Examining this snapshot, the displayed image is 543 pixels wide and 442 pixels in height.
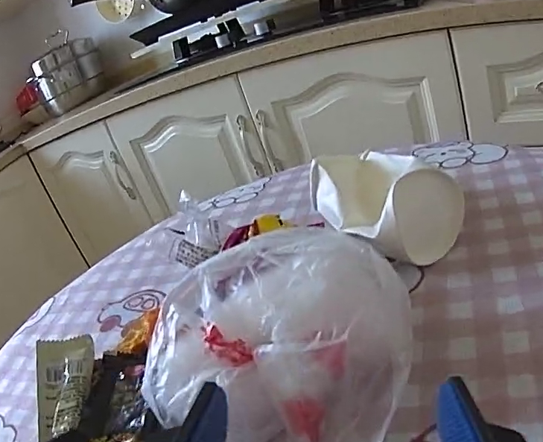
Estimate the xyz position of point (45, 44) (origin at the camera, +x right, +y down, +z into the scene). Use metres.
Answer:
(-1.020, -0.804, 1.775)

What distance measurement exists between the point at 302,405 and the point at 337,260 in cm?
5.8

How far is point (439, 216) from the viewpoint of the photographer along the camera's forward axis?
23.8 centimetres

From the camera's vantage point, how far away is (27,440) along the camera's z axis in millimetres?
229

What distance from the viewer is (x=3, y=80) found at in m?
1.713

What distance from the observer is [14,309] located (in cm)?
121.2

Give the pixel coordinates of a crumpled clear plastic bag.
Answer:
[280, 342]

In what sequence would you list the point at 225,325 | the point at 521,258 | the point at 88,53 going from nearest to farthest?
1. the point at 225,325
2. the point at 521,258
3. the point at 88,53

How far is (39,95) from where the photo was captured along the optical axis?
1534 millimetres

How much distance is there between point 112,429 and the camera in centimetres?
19.8

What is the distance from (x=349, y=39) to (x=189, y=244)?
0.578 meters

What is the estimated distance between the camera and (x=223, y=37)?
958mm

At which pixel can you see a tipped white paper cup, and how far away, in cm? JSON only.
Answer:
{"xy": [424, 216], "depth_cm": 23.5}

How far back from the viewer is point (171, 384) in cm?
18.1

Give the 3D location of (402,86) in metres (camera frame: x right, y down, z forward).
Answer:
(0.220, -0.238, 0.752)

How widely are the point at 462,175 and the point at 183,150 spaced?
2.653 feet

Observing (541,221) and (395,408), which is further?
(541,221)

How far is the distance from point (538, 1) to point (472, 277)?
59.6 centimetres

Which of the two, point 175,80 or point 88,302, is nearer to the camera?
point 88,302
